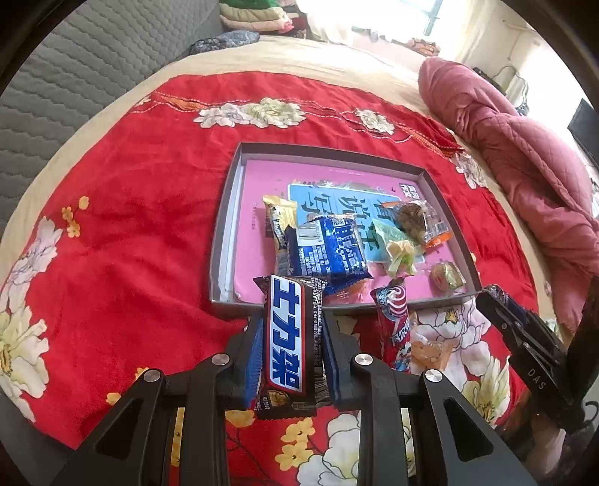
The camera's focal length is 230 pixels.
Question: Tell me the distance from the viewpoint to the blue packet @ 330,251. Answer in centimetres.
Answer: ~17.8 centimetres

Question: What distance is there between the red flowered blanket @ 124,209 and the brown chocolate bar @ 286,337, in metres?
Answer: ~0.254 metres

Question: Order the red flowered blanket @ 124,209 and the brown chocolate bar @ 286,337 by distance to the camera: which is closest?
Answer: the brown chocolate bar

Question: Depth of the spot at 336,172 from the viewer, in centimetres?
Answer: ~31.4 centimetres

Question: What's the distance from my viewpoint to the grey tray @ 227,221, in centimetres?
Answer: ~23.1 centimetres

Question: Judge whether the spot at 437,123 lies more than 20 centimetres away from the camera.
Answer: yes

